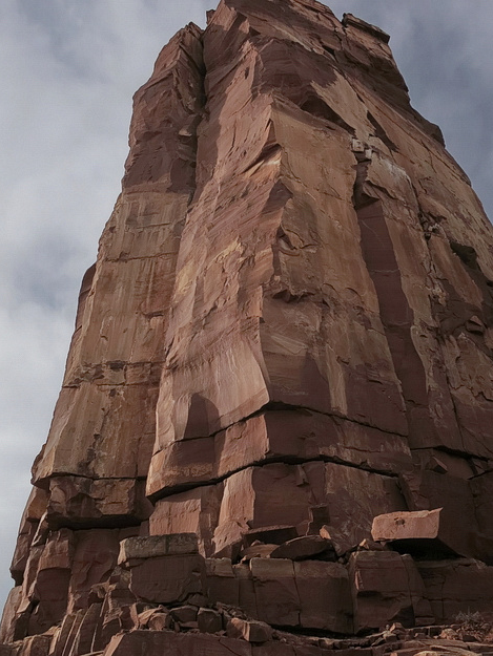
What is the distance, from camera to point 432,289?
1817 centimetres

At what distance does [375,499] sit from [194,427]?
413cm

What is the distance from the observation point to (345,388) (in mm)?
14061

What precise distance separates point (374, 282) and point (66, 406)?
28.8 ft

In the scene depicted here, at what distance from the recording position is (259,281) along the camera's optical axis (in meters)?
15.4

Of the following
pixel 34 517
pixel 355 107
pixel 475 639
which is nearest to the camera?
pixel 475 639

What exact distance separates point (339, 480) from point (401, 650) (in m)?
4.73

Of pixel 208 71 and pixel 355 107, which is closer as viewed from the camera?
pixel 355 107

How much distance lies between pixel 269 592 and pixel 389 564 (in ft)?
5.89

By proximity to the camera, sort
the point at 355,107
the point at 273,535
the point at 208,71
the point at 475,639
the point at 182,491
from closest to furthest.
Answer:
the point at 475,639
the point at 273,535
the point at 182,491
the point at 355,107
the point at 208,71

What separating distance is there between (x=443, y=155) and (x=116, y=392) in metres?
16.6

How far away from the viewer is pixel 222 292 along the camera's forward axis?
53.9 ft

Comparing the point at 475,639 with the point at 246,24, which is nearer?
the point at 475,639

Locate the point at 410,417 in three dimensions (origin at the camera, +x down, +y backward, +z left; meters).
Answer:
(1.99, -15.04, -3.64)

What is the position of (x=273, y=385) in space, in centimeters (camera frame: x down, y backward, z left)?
(113, -1329, -53)

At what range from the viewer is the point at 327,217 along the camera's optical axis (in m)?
17.2

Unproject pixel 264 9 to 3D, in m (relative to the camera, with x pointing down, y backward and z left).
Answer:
(-12.02, -26.19, -0.68)

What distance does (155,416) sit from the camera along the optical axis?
17735 millimetres

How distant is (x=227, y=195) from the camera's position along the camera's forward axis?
1925cm

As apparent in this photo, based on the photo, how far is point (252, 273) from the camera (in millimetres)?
15715

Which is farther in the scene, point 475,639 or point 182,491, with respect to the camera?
point 182,491

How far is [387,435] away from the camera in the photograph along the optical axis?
14.0m

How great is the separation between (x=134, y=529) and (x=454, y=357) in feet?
29.4
